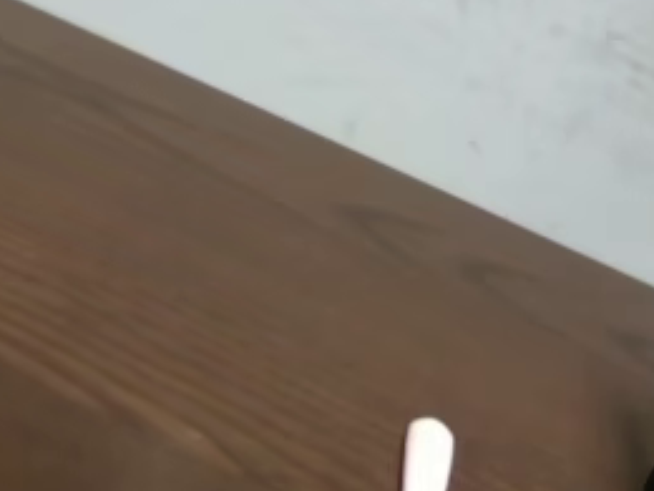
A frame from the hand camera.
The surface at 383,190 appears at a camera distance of 23.5 in.
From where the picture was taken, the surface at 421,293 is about 19.8 in away.
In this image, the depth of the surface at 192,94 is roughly 23.9 in.
